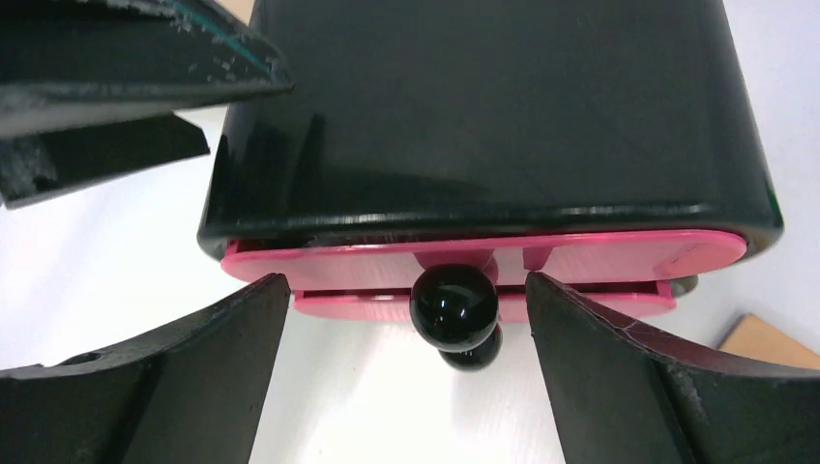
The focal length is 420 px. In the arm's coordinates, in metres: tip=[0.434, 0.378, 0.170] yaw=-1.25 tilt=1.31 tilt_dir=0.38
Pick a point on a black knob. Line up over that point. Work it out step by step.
Black knob: pixel (453, 299)
Going straight down, the gripper lands at: (403, 280)
Error right in the picture ≈ 0.019 m
Error up in the picture ≈ -0.010 m
Picture right, in the arm's axes = (cos(yaw), sin(yaw)) = (cos(-1.25), sin(-1.25)) = (0.315, -0.949)
Picture up, in the arm's axes = (-sin(yaw), cos(yaw)) = (0.949, 0.315)
Move = error right * picture right + error up * picture up = 0.019 * (0.315, -0.949) + (-0.010) * (0.949, 0.315) = (-0.004, -0.021) m
Target = tip + move = (0.434, 0.378) + (-0.004, -0.021) = (0.430, 0.357) m
Distance to move = sqrt((-0.004)^2 + (-0.021)^2) = 0.021 m
Lined up before moving (within 0.02 m)? 0.021 >= 0.02, so no
